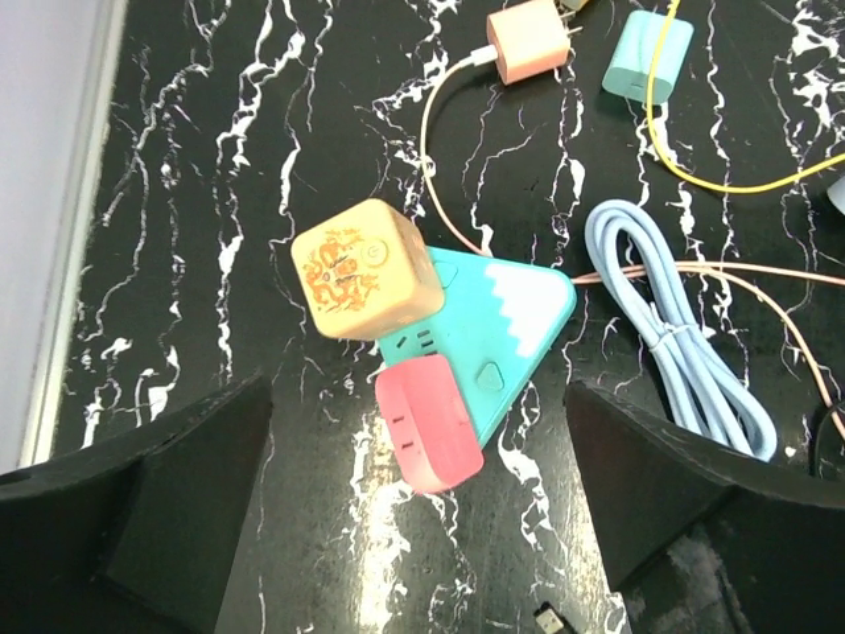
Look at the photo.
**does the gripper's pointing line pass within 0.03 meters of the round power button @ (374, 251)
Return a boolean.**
false

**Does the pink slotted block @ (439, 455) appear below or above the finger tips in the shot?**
below

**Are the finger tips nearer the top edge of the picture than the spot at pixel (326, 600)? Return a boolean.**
true

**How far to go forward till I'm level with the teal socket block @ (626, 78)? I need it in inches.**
9.8

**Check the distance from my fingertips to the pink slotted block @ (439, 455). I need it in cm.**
10.7

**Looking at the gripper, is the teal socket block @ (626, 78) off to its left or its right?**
right

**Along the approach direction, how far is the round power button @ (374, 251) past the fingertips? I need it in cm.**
10.4

